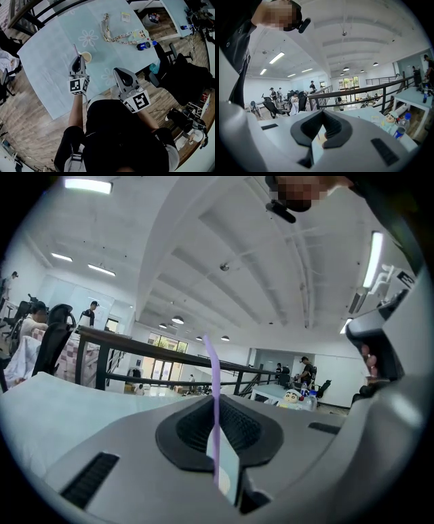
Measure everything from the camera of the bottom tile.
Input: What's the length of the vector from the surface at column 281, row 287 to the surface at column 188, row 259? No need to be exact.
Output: 304 cm
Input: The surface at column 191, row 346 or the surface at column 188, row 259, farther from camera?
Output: The surface at column 191, row 346
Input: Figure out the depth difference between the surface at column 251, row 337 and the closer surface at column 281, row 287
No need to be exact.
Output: 350 cm
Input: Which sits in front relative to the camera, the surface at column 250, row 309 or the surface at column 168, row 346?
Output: The surface at column 250, row 309
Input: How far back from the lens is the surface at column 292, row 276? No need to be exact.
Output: 208 cm
